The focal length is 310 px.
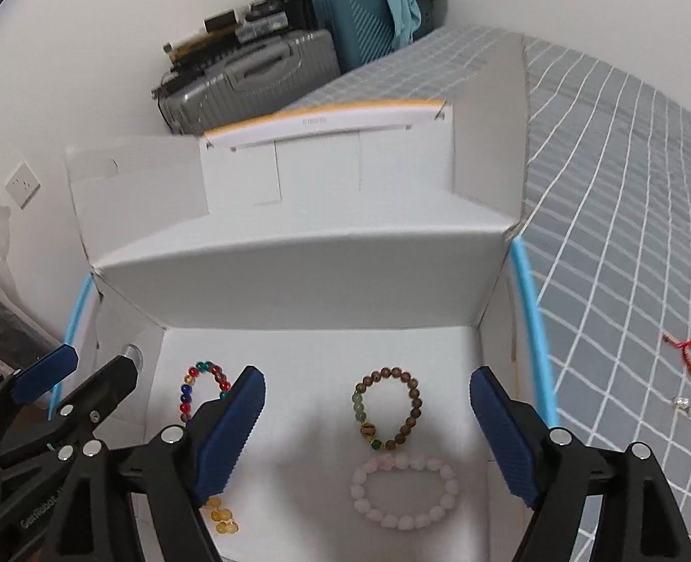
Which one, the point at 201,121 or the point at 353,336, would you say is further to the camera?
the point at 201,121

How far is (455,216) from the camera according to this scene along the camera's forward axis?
17.4cm

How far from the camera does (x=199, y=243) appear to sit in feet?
0.628

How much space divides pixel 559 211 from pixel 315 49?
2.265 feet

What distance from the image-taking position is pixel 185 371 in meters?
0.276

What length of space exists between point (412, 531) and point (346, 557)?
0.178ft

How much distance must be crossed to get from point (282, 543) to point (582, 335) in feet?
1.020

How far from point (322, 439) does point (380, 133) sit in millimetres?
336

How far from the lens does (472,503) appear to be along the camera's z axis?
0.556 ft

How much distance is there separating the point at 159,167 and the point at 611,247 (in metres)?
0.547

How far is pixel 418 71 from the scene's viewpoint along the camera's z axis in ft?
2.060

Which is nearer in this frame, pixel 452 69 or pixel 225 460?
pixel 225 460

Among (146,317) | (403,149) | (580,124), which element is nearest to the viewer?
(146,317)

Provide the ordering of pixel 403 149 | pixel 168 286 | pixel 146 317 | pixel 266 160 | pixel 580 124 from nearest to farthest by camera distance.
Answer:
pixel 168 286, pixel 146 317, pixel 403 149, pixel 266 160, pixel 580 124

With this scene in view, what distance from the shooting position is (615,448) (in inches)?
6.07

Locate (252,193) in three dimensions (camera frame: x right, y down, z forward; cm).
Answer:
(-12.9, -11.9, 40.4)

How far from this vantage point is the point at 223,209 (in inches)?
16.47

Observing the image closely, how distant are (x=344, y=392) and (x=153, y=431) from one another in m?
0.205

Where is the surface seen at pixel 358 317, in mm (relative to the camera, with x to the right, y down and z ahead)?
(11, 30, 250)

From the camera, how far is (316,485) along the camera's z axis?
20.1cm

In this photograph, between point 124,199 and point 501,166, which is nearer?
point 501,166

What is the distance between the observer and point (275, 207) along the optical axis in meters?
0.404

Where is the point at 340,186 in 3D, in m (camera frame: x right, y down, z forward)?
(-0.008, -0.120, 0.385)
